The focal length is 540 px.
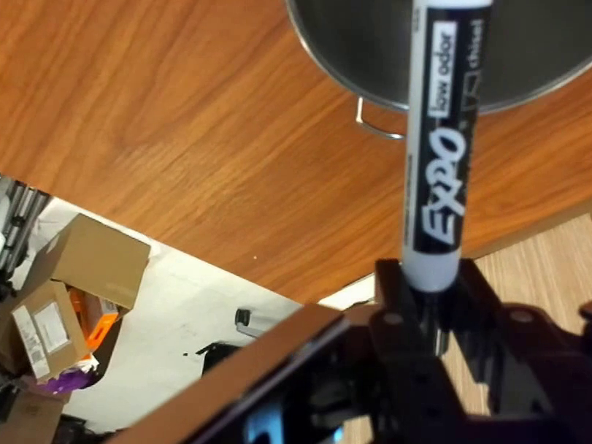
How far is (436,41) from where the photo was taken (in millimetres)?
116

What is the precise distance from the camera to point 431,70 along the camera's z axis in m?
0.120

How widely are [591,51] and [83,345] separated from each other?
55.98 inches

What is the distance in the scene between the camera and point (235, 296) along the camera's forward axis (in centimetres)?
193.9

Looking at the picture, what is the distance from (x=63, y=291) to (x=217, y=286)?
582mm

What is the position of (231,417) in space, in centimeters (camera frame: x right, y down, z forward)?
(-1.1, 3.4, 9.4)

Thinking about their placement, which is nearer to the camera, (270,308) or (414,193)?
(414,193)

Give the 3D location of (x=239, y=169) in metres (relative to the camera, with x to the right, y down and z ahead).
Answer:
(-0.031, -0.029, 0.306)

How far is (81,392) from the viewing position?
3.096 meters

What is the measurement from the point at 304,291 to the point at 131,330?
2.029 metres

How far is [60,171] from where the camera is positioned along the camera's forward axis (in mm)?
325

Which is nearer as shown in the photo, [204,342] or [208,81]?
[208,81]

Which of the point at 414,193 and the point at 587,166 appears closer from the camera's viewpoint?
the point at 414,193

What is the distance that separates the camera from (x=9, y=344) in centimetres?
197.1

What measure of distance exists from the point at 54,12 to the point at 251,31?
0.083 metres

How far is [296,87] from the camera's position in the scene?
0.253 m

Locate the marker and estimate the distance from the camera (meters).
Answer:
[445, 128], 0.125 meters

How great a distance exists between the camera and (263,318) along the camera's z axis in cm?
206.3
